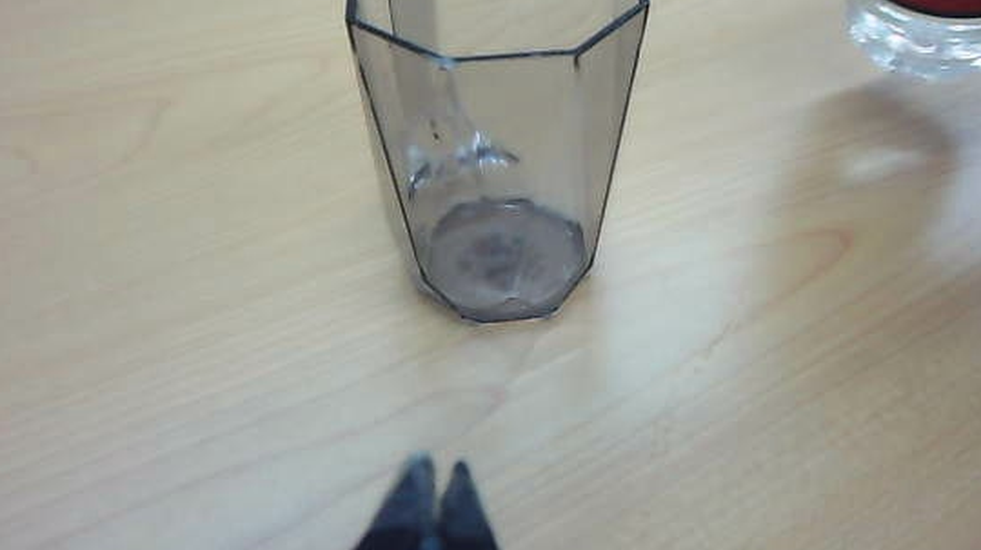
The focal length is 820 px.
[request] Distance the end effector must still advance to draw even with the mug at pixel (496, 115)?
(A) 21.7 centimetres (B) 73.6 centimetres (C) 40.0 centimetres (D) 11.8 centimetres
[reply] D
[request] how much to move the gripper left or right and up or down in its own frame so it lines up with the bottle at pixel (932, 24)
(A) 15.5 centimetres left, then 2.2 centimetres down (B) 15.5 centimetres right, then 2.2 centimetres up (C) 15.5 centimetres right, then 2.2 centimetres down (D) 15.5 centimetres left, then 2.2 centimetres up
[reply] C
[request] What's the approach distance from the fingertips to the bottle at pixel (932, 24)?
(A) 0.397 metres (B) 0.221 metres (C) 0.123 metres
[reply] B
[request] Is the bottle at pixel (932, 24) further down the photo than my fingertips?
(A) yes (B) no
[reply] B
